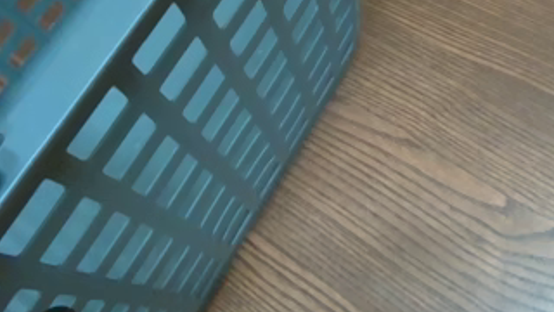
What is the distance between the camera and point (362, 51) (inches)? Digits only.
18
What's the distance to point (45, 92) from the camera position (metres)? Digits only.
0.16
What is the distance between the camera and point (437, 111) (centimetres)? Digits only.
42
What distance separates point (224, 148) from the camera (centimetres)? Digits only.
29
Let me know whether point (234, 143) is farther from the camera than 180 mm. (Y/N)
Y
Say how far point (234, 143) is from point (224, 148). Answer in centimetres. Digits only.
1
